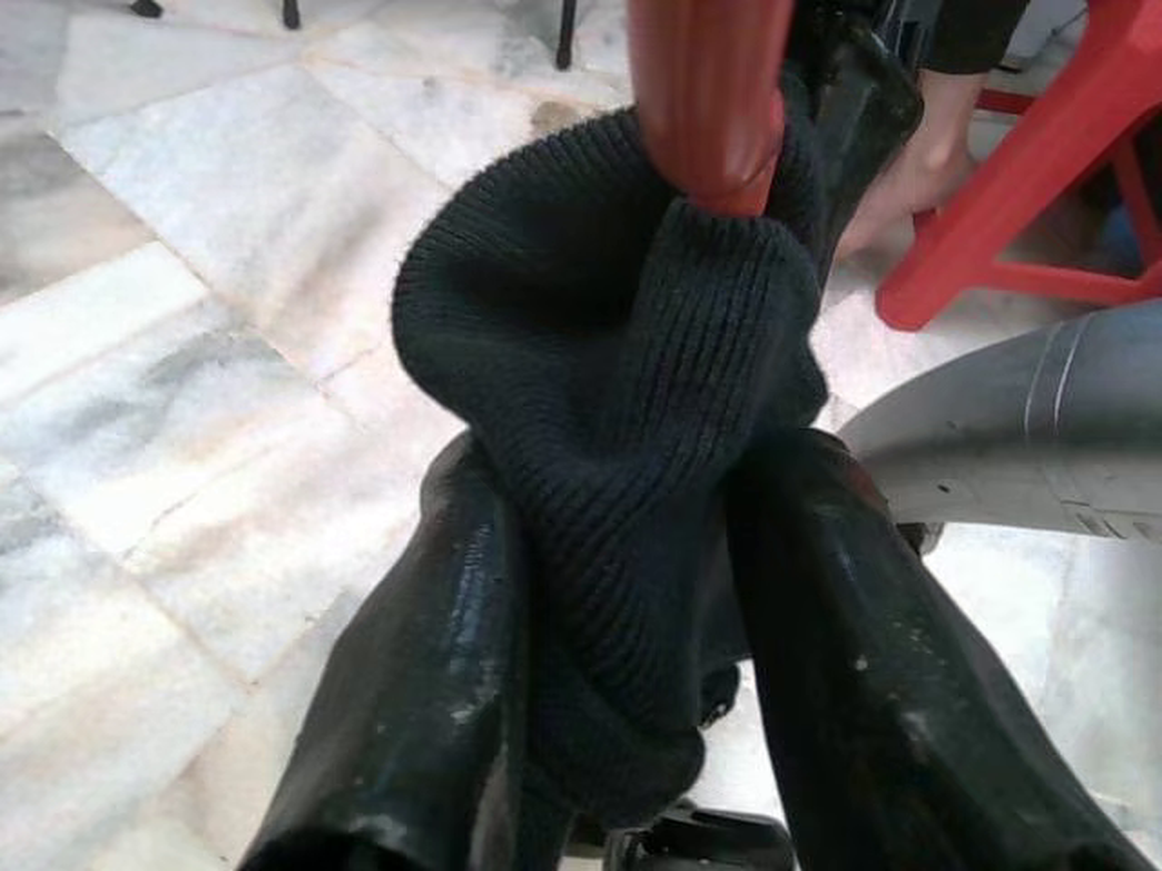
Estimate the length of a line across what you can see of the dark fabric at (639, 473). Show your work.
Real size ≈ 7.7 cm
Opposite edges: (587, 124), (687, 784)
Size in the image = √((687 - 587)² + (784 - 124)²) = 668 px
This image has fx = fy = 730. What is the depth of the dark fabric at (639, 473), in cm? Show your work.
Depth = focal length × real size / size in the image = 730 × 7.7 / 668 = 8.4 cm
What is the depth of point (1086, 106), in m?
0.711
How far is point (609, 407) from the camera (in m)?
0.075
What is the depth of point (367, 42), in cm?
104.3
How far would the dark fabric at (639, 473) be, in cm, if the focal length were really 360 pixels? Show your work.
Depth = focal length × real size / size in the image = 360 × 7.7 / 668 = 4.1 cm
